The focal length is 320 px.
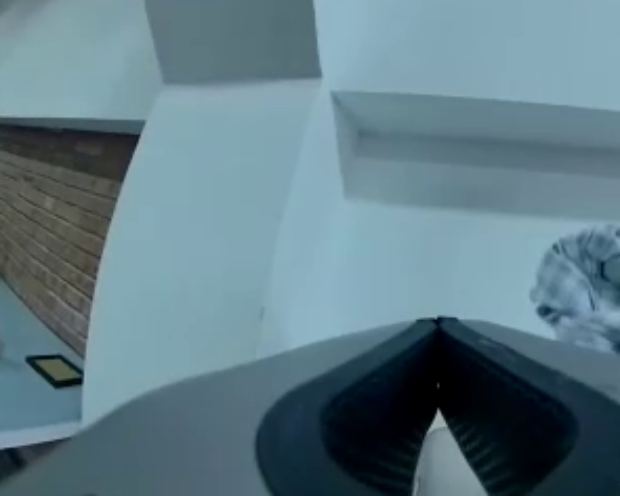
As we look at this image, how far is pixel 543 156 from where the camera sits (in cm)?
30.9

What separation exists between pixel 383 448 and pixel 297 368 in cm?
3.3

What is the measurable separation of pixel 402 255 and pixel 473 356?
0.316 metres

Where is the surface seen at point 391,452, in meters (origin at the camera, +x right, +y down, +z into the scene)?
(0.020, 0.062, 0.089)

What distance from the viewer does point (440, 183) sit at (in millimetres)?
371

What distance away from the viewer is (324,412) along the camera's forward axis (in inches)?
2.81

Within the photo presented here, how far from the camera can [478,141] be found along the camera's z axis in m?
0.352

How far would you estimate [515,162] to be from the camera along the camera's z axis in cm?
32.5

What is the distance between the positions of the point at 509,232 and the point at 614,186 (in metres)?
0.154

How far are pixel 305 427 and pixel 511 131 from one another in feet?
1.303

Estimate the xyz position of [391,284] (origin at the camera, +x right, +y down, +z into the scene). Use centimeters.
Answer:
(9.7, 4.7, 38.9)

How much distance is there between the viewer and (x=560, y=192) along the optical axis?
297 mm

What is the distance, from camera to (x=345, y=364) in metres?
0.086

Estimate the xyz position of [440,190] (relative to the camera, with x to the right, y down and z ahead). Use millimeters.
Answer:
(160, -70, 371)

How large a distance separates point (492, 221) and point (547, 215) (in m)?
0.069

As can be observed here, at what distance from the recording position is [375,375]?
81 millimetres

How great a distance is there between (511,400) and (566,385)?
1.4 cm

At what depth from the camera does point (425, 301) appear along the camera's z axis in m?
0.370
